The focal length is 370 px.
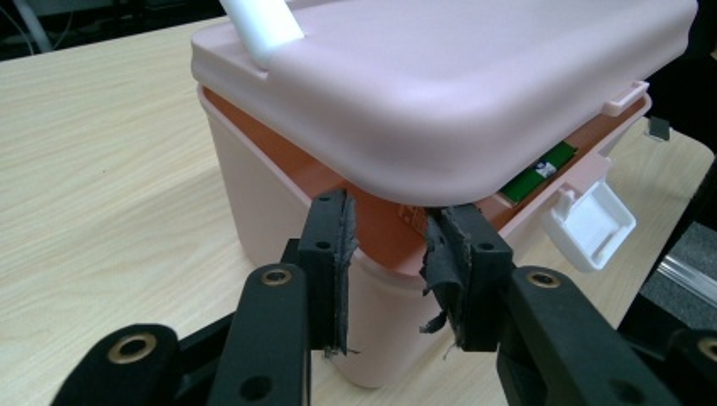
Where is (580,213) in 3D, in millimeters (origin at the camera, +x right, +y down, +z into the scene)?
(100, 5, 164)

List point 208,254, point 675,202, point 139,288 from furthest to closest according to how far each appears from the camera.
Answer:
point 675,202 > point 208,254 > point 139,288

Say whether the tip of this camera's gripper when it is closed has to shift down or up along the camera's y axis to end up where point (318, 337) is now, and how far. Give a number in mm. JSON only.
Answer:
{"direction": "down", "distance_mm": 21}

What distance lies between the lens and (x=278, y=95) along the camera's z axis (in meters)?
0.11

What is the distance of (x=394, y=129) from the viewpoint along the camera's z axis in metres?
0.08

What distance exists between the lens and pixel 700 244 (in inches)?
47.69

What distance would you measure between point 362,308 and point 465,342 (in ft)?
0.20

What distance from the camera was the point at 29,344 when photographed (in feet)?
0.68

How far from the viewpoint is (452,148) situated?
0.08m

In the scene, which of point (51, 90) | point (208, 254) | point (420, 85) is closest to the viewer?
point (420, 85)

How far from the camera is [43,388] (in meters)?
0.19

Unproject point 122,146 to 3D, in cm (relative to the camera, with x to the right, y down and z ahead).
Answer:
(-21.3, -5.1, 32.8)

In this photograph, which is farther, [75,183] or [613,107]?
[75,183]

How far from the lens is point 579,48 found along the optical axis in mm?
115

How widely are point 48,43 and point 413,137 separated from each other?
173.9 centimetres

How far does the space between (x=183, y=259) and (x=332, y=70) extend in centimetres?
21.3

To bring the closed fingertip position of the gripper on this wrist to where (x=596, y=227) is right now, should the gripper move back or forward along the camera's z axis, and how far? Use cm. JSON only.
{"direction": "forward", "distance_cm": 5.4}

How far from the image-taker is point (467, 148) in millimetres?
85

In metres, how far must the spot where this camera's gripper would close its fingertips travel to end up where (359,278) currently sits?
0.02

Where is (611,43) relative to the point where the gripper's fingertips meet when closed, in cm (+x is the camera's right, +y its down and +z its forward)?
(8.2, -6.6, 1.9)

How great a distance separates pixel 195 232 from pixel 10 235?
123 mm

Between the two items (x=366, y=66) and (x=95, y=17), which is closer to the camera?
(x=366, y=66)

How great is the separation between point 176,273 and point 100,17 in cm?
195.8

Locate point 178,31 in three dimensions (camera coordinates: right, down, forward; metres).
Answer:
(-0.245, -0.234, 0.496)

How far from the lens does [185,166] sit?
1.043ft

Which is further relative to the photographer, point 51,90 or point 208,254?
point 51,90

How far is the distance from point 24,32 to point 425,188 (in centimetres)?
209.2
